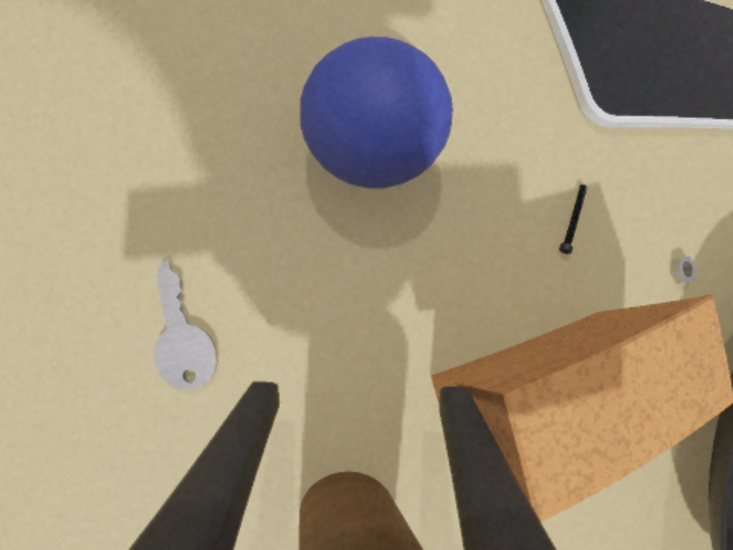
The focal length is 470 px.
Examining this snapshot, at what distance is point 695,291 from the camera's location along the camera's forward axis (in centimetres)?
15.7

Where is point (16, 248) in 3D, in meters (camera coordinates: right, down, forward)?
(-0.116, -0.007, 0.126)

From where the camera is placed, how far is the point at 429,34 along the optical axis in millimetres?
155

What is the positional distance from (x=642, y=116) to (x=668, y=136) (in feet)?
0.08

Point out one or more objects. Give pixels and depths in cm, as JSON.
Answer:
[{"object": "ball", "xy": [376, 112], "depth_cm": 10.5}, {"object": "nut", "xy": [687, 269], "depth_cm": 15.5}, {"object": "box", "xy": [599, 396], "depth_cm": 8.7}, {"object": "cylinder", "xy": [361, 549], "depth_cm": 7.7}, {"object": "bolt", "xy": [573, 220], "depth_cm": 14.9}, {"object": "phone", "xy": [660, 55], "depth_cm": 16.2}]

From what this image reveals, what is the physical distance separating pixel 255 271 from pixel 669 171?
165 millimetres

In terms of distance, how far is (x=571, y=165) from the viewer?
0.15 metres

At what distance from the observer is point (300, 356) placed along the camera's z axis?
13.5 centimetres

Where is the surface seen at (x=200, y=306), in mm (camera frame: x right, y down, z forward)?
(-49, 10, 133)

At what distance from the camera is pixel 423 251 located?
14.4 centimetres

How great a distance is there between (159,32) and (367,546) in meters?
0.17

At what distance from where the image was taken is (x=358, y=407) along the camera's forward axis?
0.442ft

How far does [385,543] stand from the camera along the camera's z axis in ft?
0.26

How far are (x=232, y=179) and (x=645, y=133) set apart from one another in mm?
160

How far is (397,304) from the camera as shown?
0.461 feet
